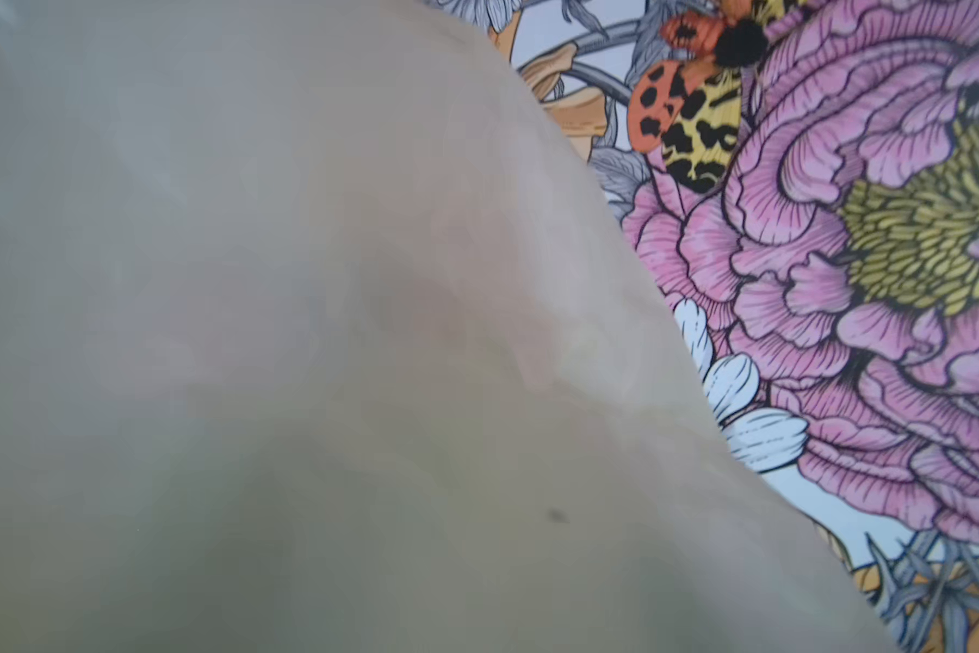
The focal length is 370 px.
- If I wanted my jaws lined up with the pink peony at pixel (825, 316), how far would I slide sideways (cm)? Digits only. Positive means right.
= +24.1
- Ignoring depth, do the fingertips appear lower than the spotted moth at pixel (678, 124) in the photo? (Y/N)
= Y.
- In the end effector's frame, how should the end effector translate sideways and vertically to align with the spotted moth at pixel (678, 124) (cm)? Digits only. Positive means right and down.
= [+16.3, -10.2]
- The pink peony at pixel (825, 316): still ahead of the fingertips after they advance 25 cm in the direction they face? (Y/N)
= N.
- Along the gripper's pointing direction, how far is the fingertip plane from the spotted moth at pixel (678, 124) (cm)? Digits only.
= 23.6
